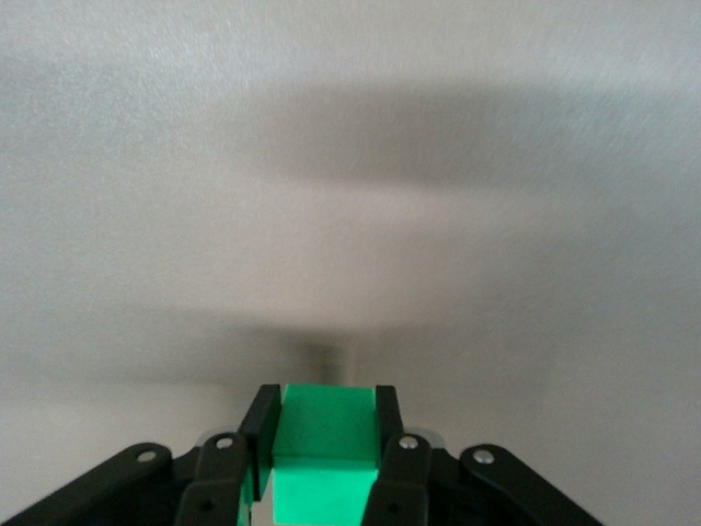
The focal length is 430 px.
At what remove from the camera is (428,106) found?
0.148 m

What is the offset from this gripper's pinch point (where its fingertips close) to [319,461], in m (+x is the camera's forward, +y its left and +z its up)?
(-0.029, 0.001, 0.000)

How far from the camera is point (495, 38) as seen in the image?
0.458 ft

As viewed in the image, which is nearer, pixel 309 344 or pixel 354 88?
pixel 354 88

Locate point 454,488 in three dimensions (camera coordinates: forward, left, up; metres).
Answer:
(0.106, -0.025, -0.055)

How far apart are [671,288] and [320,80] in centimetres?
15.8

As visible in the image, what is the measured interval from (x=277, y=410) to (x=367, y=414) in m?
0.032

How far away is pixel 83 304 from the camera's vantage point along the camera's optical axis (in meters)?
0.175

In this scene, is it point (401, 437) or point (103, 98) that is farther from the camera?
point (103, 98)

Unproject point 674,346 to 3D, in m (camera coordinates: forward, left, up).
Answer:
(0.176, -0.134, -0.033)

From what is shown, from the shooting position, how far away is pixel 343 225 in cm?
16.4

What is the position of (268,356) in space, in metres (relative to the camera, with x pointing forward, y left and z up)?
(0.185, 0.037, -0.039)

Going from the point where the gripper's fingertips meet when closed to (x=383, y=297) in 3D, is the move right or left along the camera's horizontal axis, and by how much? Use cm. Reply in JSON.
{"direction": "right", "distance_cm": 2.3}

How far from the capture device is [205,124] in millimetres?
151

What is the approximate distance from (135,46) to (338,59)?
0.225 ft

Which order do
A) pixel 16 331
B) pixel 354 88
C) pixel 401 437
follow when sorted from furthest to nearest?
pixel 16 331, pixel 354 88, pixel 401 437

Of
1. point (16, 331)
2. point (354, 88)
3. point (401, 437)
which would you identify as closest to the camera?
point (401, 437)

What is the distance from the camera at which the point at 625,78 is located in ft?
0.470

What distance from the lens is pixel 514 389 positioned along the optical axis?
0.189m

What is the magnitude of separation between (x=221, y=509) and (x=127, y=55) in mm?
143

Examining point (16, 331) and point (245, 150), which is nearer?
point (245, 150)

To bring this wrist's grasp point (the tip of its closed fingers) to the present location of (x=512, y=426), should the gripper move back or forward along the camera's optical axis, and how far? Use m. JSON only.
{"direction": "forward", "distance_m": 0.031}

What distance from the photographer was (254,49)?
14.2 centimetres

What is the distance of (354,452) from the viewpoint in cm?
13.7

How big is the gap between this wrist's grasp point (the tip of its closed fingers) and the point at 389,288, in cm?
6.0

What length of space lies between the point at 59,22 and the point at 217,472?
0.492 feet

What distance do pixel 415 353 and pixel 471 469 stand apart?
80 mm
